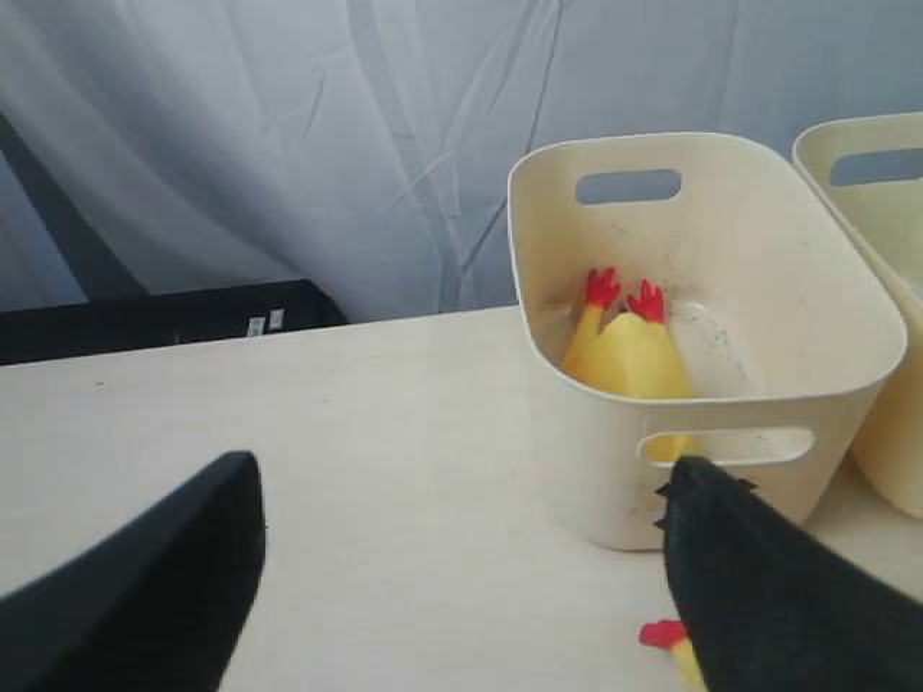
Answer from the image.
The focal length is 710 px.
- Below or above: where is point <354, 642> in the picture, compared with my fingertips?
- Below.
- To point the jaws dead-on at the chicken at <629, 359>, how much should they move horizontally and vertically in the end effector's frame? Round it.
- Right: 4 inches; down: 4 inches.
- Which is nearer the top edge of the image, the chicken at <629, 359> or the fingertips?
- The chicken at <629, 359>.
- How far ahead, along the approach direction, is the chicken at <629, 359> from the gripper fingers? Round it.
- 11 inches.
